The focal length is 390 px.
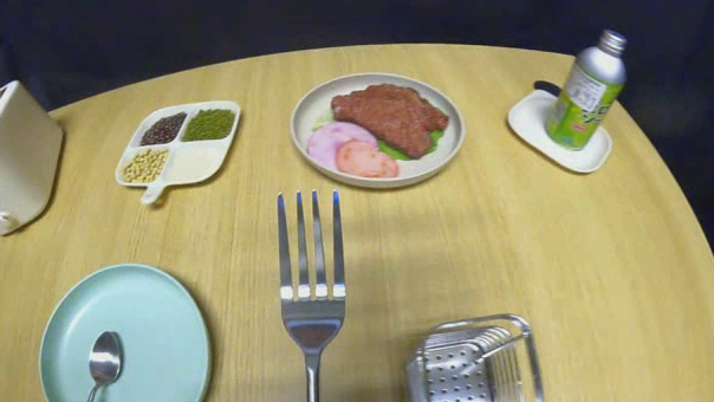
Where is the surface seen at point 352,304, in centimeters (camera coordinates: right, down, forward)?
(-0.3, 10.6, 33.8)

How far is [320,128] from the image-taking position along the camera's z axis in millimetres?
462

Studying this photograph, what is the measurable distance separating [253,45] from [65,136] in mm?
392

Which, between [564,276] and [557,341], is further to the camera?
[564,276]

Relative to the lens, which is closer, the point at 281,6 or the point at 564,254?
the point at 564,254

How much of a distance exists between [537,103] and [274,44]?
0.451 m

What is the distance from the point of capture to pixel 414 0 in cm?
56.4

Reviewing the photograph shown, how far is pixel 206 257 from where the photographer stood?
1.241 feet

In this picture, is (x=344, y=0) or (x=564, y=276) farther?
(x=344, y=0)

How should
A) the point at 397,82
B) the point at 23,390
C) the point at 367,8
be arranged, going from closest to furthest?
1. the point at 23,390
2. the point at 397,82
3. the point at 367,8

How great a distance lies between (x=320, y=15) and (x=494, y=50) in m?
0.301

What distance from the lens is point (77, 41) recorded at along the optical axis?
0.553 metres

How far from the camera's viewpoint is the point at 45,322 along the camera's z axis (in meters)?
0.332

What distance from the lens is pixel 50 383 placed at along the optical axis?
0.257 meters

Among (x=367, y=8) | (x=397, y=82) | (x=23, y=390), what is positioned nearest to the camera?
(x=23, y=390)

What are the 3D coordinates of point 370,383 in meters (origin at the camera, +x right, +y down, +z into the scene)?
(0.015, 0.174, 0.292)

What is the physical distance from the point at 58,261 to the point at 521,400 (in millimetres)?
552

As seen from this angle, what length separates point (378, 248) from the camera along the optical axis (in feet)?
1.221

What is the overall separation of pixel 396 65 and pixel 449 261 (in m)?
0.382

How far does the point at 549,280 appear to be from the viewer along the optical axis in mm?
342

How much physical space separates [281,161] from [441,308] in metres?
0.263

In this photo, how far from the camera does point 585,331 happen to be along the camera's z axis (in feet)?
1.009

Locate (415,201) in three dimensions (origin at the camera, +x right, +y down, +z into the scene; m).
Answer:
(0.061, -0.001, 0.404)
